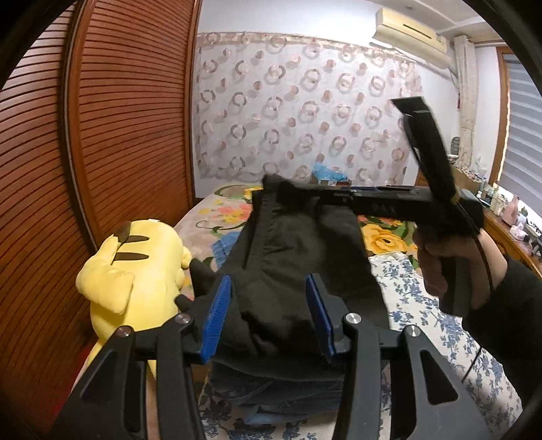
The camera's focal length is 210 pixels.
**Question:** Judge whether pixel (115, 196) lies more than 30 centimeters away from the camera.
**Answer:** Yes.

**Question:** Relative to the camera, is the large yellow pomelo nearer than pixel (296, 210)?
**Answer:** No large yellow pomelo visible.

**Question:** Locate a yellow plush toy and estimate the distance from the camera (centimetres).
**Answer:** (135, 267), 41.1 centimeters

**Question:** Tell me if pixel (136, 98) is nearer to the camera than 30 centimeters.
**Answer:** No.

